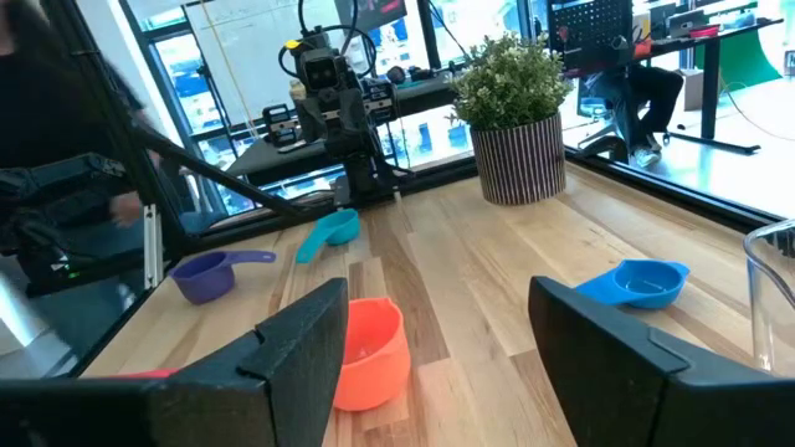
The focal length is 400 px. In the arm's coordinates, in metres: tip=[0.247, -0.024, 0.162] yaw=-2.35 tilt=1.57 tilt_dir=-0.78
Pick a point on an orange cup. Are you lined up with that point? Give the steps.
Orange cup: at (377, 361)
Where the gripper would land if it went straight down: below the image
Offset right in the image ≈ -0.059 m
Offset up in the image ≈ 0.140 m
Image right, in the arm's axes = (cos(yaw), sin(yaw)) = (cos(-2.35), sin(-2.35)) = (-0.703, -0.711)
Image up, in the arm's axes = (-sin(yaw), cos(yaw)) = (0.711, -0.703)
Move = offset right × image right + offset up × image up = -0.059 × (-0.703, -0.711) + 0.140 × (0.711, -0.703) = (0.141, -0.056) m
New position = tip + move = (0.247, -0.024) + (0.141, -0.056) = (0.388, -0.080) m
Distance to move = √(0.141² + (-0.056)²) = 0.152 m
Lined up (within 0.02 m)? 0.152 ≥ 0.02, so no
